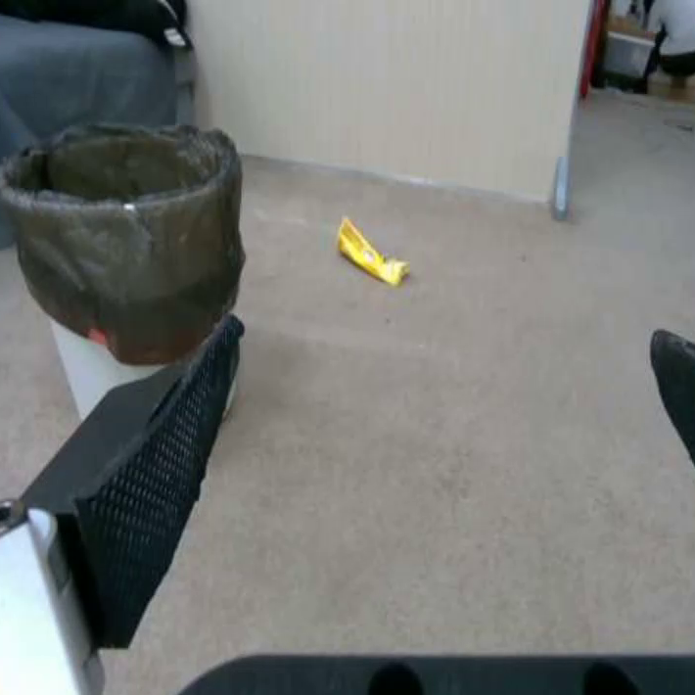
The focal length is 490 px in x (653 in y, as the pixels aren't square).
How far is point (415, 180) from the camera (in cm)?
156.5
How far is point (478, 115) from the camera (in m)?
1.468
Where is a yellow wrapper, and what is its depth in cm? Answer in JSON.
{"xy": [370, 256], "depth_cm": 103.6}
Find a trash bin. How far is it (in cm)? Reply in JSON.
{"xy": [126, 249], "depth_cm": 47.6}
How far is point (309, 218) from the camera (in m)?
1.252
